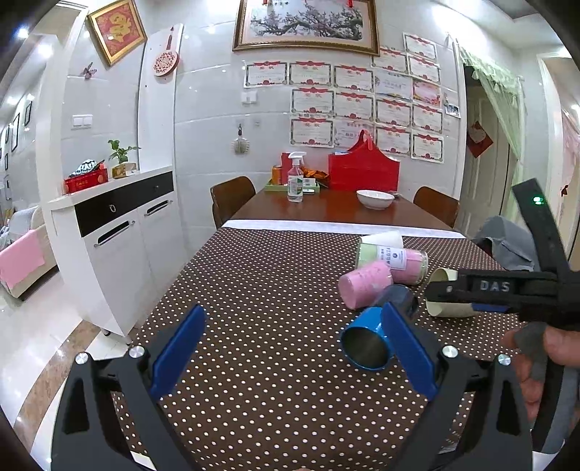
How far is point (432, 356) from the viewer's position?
6.4 centimetres

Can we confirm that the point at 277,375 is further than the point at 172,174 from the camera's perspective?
No

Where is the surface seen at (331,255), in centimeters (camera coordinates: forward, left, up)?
(50.0, -8.9, -2.9)

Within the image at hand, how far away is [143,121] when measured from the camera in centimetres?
123.5

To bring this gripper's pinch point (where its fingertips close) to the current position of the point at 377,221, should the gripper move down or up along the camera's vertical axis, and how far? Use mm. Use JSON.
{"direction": "up", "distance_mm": 108}

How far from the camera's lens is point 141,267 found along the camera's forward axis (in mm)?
1110

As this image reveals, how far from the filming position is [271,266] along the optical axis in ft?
1.47

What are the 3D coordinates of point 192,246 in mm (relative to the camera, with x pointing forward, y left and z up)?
(1664, 796, -33)

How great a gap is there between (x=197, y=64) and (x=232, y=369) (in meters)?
1.76

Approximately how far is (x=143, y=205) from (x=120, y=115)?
0.77 metres

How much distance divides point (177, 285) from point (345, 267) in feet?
1.09

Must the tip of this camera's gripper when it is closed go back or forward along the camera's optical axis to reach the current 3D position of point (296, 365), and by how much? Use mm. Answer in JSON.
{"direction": "forward", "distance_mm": 107}

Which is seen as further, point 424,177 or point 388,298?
point 424,177

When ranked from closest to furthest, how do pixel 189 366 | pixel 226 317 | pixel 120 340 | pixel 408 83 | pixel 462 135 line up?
pixel 189 366 → pixel 226 317 → pixel 120 340 → pixel 408 83 → pixel 462 135

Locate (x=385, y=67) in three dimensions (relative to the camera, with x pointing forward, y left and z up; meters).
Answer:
(1.048, -0.626, 1.171)

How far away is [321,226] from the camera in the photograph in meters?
0.66

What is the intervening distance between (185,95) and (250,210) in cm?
115.9

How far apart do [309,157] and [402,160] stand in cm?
63.9

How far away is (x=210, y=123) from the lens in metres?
1.28

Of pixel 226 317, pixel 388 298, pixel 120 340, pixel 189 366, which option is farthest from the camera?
pixel 120 340

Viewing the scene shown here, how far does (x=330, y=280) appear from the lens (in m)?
0.41

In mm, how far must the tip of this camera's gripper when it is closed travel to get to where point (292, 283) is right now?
267

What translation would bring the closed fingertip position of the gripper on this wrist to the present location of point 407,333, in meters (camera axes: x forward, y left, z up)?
(-0.048, -0.051, -0.005)

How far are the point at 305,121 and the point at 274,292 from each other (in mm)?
1236

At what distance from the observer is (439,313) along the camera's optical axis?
272 mm

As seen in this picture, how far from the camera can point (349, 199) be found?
103.8 centimetres

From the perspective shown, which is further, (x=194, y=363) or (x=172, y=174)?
(x=172, y=174)
